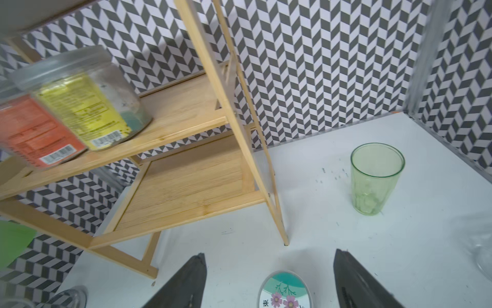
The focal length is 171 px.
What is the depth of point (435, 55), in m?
0.476
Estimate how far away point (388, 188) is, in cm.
30.0
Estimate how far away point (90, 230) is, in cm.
64.3
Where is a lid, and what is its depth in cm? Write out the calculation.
Location: (284, 291)
Edge pixels: (260, 288), (307, 288)
Span in the image = 307 - 260 = 47 px
True span: about 7.2 cm
Depth = focal length * true span / span in the image = 171 * 7.2 / 47 = 26.2 cm
